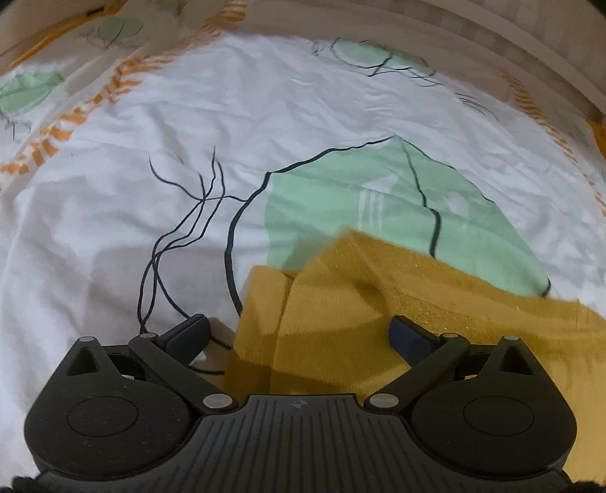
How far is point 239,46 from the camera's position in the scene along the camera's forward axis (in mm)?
417

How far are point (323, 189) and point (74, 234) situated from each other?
18.8 centimetres

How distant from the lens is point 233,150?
231 millimetres

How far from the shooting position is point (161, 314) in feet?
0.431

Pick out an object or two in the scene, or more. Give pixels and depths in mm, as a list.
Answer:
- bed cover (227, 125): 253 mm

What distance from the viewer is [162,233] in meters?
0.166

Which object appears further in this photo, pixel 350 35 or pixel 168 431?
pixel 350 35

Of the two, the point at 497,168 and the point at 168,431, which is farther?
the point at 497,168

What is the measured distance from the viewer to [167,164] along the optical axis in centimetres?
21.0

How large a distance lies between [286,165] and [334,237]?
85mm

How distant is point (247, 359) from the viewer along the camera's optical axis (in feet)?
0.400

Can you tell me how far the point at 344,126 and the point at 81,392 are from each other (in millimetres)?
294

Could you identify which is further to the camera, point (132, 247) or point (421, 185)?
point (421, 185)

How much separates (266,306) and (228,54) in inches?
17.72

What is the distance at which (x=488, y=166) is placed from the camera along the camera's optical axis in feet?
0.829

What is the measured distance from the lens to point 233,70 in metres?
0.338

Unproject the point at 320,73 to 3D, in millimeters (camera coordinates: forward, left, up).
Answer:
(361, -30, 270)

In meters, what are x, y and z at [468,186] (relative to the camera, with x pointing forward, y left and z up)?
(0.228, -0.160, 0.063)
